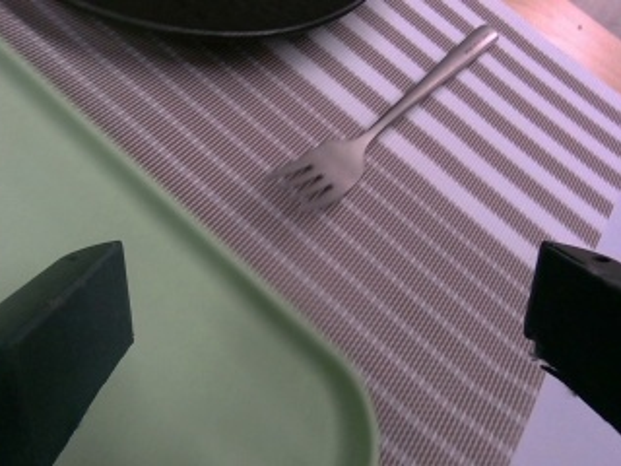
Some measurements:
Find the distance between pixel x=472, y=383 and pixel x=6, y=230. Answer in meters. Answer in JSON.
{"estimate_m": 0.171}
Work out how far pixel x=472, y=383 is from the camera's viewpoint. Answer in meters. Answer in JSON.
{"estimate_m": 0.161}
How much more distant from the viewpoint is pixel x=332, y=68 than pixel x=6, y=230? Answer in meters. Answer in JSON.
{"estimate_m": 0.071}
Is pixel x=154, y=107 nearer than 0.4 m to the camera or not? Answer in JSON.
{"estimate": true}
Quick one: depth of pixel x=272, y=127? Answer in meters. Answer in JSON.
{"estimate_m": 0.177}
